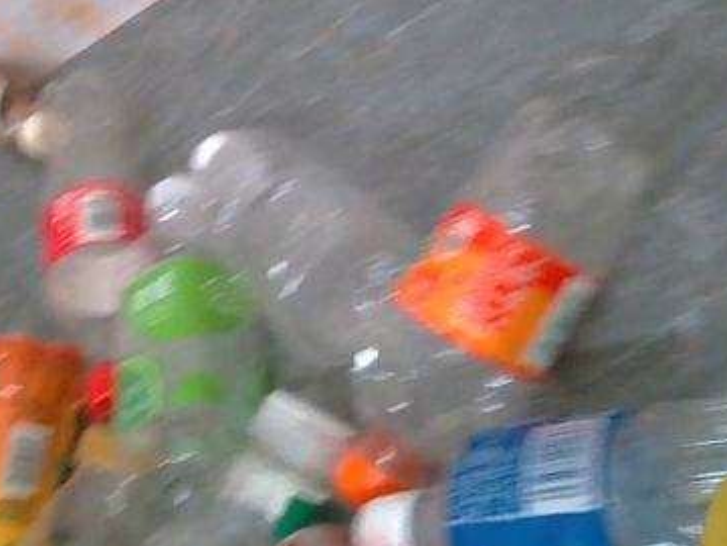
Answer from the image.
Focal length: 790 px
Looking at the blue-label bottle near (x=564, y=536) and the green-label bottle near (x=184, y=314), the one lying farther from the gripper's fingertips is the green-label bottle.
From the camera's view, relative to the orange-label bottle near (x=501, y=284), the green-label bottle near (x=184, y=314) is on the left.
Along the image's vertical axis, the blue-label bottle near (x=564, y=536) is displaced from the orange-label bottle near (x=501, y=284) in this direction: down.
